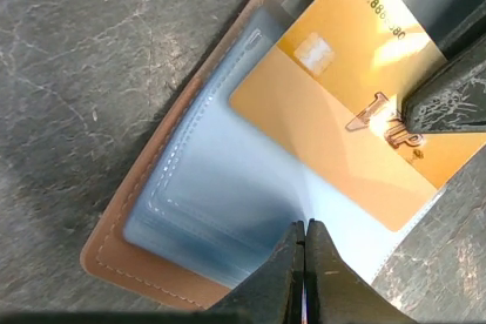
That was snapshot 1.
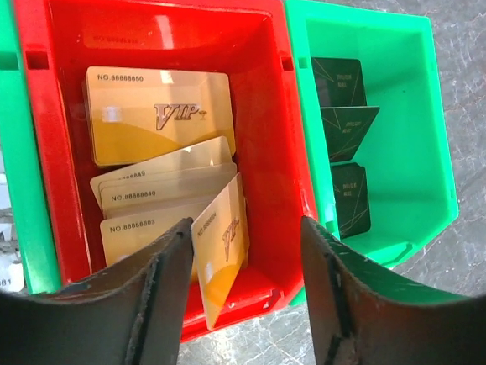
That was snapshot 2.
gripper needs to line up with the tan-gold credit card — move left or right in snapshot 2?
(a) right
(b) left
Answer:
b
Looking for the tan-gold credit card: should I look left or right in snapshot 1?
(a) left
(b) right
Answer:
b
